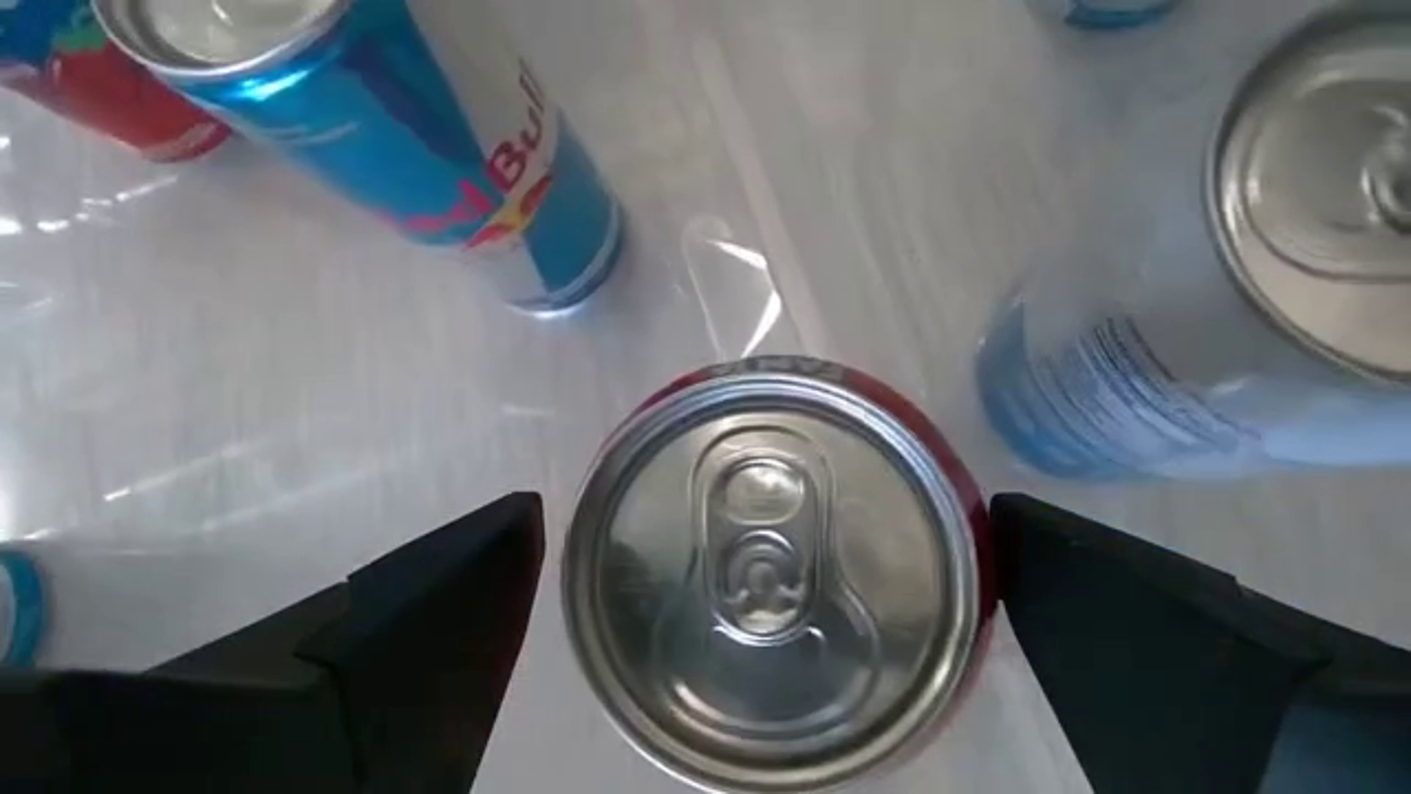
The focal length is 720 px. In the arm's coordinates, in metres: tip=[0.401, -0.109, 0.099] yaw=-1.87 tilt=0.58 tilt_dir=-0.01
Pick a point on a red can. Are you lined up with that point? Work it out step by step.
Red can: at (772, 578)
Going straight down, the gripper lands at: (776, 527)
Offset right in the picture ≈ 0.001 m
Offset up in the picture ≈ -0.007 m
Picture right, in the arm's axes = (cos(yaw), sin(yaw)) = (cos(-1.87), sin(-1.87)) = (-0.295, -0.956)
Picture up, in the arm's axes = (-sin(yaw), cos(yaw)) = (0.956, -0.295)
Move = offset right * picture right + offset up * picture up = 0.001 * (-0.295, -0.956) + (-0.007) * (0.956, -0.295) = (-0.007, 0.001) m
Goal = tip + move = (0.401, -0.109) + (-0.007, 0.001) = (0.394, -0.108) m
Length of the move = sqrt((-0.007)^2 + 0.001^2) = 0.007 m
Lined up (within 0.02 m)? 0.007 < 0.02, so yes
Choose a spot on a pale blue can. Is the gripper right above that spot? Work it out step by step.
Pale blue can: at (1235, 263)
Going straight down, the gripper lands at: (776, 527)
Offset right in the picture ≈ 0.062 m
Offset up in the picture ≈ 0.033 m
Picture right, in the arm's axes = (cos(yaw), sin(yaw)) = (cos(-1.87), sin(-1.87)) = (-0.295, -0.956)
Picture up, in the arm's axes = (-sin(yaw), cos(yaw)) = (0.956, -0.295)
Move = offset right * picture right + offset up * picture up = 0.062 * (-0.295, -0.956) + 0.033 * (0.956, -0.295) = (0.013, -0.069) m
Goal = tip + move = (0.401, -0.109) + (0.013, -0.069) = (0.414, -0.178) m
Length of the move = sqrt(0.013^2 + (-0.069)^2) = 0.070 m
Lined up (within 0.02 m)? 0.070 >= 0.02, so no
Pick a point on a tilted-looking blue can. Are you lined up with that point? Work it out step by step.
Tilted-looking blue can: at (422, 122)
Going straight down, the gripper lands at: (776, 527)
Offset right in the picture ≈ -0.062 m
Offset up in the picture ≈ 0.073 m
Picture right, in the arm's axes = (cos(yaw), sin(yaw)) = (cos(-1.87), sin(-1.87)) = (-0.295, -0.956)
Picture up, in the arm's axes = (-sin(yaw), cos(yaw)) = (0.956, -0.295)
Move = offset right * picture right + offset up * picture up = -0.062 * (-0.295, -0.956) + 0.073 * (0.956, -0.295) = (0.088, 0.038) m
Goal = tip + move = (0.401, -0.109) + (0.088, 0.038) = (0.489, -0.071) m
Length of the move = sqrt(0.088^2 + 0.038^2) = 0.096 m
Lined up (within 0.02 m)? 0.096 >= 0.02, so no
